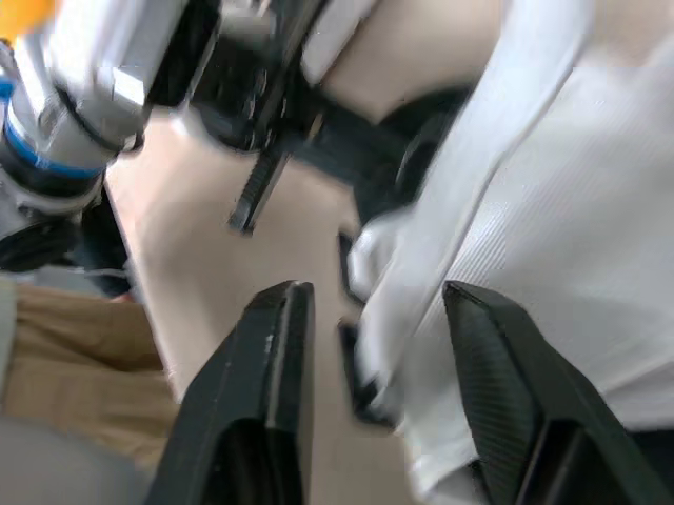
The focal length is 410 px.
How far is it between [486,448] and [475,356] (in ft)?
0.054

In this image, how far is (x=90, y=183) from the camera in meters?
0.246

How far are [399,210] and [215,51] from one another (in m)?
0.083

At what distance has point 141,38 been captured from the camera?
109 mm

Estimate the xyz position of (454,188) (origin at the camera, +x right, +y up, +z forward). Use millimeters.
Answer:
(30, 17, 109)

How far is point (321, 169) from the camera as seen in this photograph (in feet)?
0.518

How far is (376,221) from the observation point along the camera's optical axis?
14.4 cm

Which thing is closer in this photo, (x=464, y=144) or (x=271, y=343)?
(x=271, y=343)

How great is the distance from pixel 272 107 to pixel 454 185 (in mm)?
78

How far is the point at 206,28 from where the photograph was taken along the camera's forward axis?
0.132 m

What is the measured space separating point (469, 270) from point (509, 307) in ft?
0.094

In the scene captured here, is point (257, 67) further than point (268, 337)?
Yes

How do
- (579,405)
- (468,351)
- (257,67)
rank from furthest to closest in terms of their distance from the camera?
(257,67), (468,351), (579,405)

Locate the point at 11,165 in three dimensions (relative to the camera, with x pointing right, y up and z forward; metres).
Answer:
(-0.179, 0.048, 0.222)

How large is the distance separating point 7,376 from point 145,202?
1.367ft

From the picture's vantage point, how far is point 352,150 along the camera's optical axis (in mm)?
147

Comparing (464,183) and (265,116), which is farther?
(265,116)

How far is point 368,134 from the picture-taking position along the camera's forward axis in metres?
0.147

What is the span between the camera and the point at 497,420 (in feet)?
0.228

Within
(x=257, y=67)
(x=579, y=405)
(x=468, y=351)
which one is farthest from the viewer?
(x=257, y=67)

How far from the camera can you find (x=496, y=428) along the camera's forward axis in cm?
7.0

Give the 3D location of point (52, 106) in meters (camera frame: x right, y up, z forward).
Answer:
(-0.135, 0.069, 0.191)
